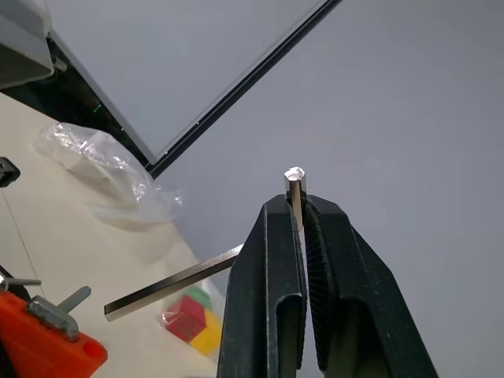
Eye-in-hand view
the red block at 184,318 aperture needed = 5.1 cm
